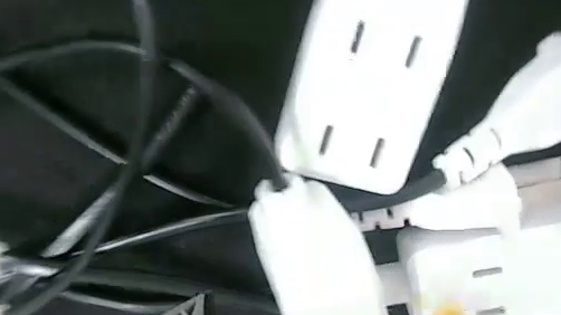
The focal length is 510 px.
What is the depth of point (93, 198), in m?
0.131
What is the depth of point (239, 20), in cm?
11.5
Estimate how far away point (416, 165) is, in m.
0.128
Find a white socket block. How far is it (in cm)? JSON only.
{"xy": [322, 293], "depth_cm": 10.4}
